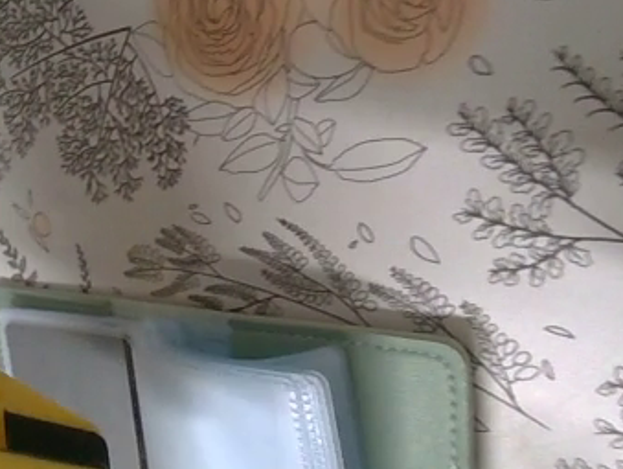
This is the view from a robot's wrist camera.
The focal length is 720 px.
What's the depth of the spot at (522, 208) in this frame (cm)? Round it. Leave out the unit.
14

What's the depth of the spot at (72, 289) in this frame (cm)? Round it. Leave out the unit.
21

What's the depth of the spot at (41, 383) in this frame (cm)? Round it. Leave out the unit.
21

